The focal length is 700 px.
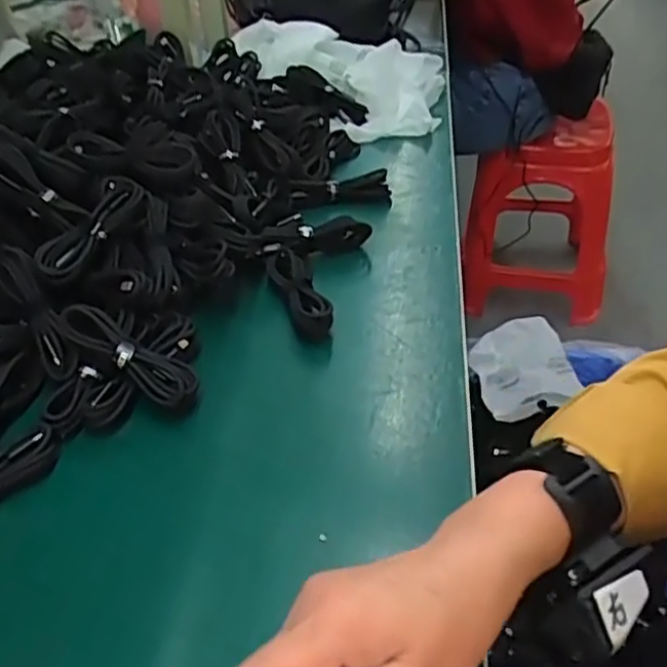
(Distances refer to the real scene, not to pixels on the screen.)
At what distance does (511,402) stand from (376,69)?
59.1 centimetres

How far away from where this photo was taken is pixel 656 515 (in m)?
0.349

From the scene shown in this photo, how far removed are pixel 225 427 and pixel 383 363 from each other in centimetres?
12.9

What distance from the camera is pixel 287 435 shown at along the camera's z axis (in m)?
0.519

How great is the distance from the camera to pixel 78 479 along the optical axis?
1.619 feet

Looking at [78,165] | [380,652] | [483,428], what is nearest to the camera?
[380,652]

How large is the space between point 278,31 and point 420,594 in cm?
76.2

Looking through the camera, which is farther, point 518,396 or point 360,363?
point 518,396

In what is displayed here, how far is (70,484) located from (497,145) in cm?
112.3

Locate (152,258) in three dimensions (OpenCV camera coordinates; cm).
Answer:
(-14.8, -6.2, 57.2)

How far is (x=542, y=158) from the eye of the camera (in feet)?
4.607

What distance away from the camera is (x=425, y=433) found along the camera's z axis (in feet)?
1.598

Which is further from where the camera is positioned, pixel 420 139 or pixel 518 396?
pixel 518 396

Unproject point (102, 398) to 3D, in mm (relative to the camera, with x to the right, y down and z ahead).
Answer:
(-166, 47, 505)

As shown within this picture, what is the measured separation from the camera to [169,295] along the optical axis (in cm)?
55.9

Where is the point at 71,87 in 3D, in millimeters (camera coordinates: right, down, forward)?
(-259, -243, 691)

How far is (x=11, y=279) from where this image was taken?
52.8 cm

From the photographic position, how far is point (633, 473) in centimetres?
33.7

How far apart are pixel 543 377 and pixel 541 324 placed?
0.368ft

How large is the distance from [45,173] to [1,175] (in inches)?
1.51

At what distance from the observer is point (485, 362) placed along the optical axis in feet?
3.809

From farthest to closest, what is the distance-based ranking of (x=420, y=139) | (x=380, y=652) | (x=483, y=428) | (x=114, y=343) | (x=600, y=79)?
(x=600, y=79), (x=483, y=428), (x=420, y=139), (x=114, y=343), (x=380, y=652)

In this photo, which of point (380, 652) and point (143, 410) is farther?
point (143, 410)
